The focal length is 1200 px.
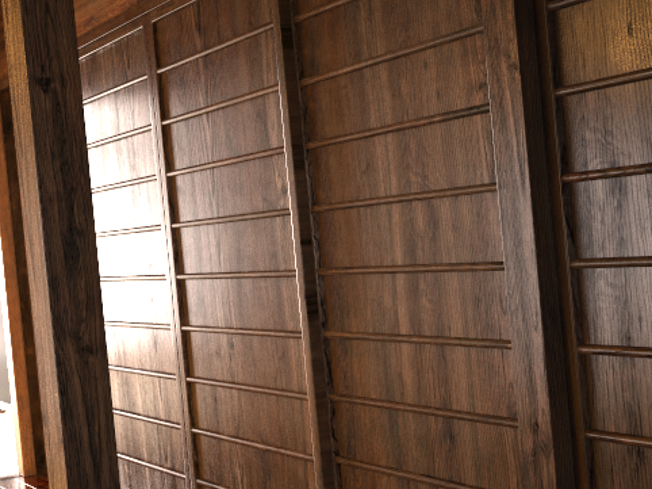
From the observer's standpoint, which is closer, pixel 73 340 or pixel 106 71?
pixel 73 340

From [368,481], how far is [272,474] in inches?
20.0

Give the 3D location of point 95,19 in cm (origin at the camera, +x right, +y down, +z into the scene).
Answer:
(-95, -93, 488)

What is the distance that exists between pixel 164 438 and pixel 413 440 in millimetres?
1620

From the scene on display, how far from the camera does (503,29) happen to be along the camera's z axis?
2.80 m

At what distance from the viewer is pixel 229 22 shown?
13.0ft

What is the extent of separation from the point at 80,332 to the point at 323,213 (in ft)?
5.07

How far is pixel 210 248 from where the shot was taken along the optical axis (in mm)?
4218

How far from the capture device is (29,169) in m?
2.20

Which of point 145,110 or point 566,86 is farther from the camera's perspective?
point 145,110

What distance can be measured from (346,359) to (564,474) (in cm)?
96

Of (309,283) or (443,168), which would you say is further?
(309,283)

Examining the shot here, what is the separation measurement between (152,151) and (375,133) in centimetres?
145

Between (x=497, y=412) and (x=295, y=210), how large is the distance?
956 millimetres

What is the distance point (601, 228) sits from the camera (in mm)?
2706

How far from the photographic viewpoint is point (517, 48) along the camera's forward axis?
2772mm

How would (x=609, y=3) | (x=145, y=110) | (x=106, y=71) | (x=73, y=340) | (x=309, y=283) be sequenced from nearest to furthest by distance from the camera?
(x=73, y=340), (x=609, y=3), (x=309, y=283), (x=145, y=110), (x=106, y=71)

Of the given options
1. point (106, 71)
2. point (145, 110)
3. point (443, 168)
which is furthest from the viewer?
point (106, 71)

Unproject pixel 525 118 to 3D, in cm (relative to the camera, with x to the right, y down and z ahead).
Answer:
(44, -28, 277)

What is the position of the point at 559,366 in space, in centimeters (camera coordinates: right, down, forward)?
(52, 28, 280)

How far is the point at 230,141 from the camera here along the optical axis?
13.2ft

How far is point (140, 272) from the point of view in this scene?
4769mm

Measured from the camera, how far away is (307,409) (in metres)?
3.75
